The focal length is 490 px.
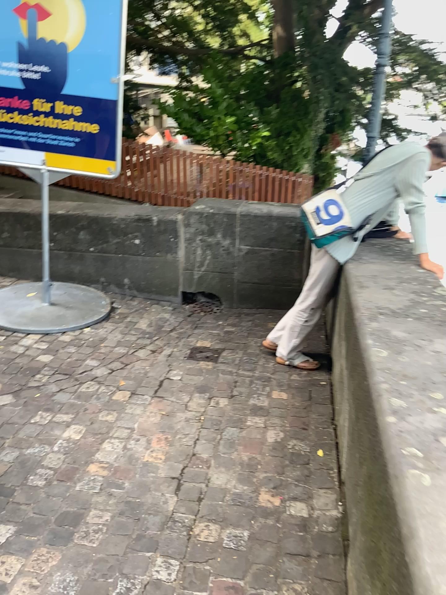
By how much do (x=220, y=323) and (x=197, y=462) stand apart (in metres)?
1.66

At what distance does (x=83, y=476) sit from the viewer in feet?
6.82

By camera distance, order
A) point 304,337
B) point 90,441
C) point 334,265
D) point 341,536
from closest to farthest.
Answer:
1. point 341,536
2. point 90,441
3. point 334,265
4. point 304,337

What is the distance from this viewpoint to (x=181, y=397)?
8.91 ft

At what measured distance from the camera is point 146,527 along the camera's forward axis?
72.1 inches

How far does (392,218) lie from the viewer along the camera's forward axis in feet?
8.63

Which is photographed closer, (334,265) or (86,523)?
(86,523)

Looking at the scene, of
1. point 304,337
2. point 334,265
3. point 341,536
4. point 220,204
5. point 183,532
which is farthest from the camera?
point 220,204

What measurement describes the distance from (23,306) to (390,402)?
10.1ft

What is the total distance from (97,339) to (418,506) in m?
2.69

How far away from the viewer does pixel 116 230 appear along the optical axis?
4.07 meters

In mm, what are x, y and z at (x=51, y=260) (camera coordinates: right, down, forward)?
(-1452, -260, 4203)

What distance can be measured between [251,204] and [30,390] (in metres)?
2.17

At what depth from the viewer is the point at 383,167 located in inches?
103

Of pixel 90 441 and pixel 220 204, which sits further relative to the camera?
pixel 220 204

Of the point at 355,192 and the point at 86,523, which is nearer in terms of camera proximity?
the point at 86,523

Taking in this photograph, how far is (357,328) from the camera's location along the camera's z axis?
1.81 metres

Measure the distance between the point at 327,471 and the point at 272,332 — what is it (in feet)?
3.99

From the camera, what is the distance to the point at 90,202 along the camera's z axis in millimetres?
4176

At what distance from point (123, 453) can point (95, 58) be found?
8.03ft

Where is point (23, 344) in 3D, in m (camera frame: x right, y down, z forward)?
(-1.29, 0.34, 3.22)

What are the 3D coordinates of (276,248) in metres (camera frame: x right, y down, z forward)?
(0.43, -0.34, 3.93)

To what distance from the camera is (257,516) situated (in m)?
1.90
